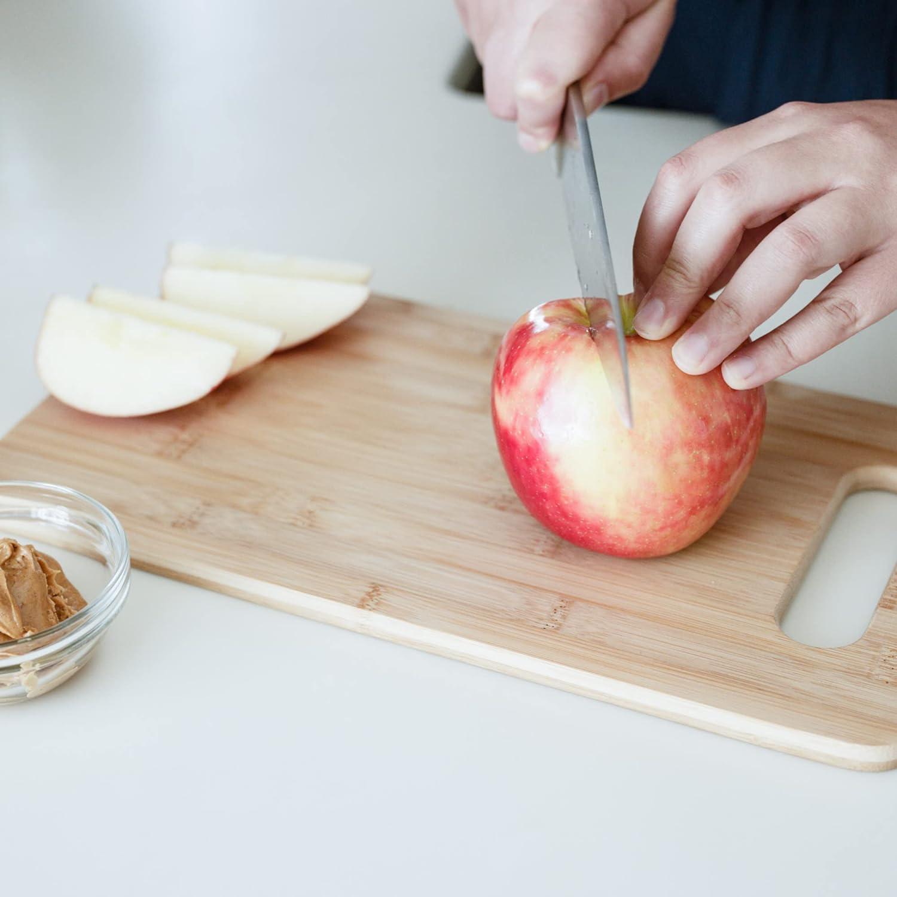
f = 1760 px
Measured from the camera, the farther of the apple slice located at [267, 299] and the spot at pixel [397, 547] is the apple slice located at [267, 299].
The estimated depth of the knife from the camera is 19.4 inches.
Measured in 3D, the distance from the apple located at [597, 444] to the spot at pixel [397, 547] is 3.0 inches.
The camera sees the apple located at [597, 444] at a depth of 20.1 inches.
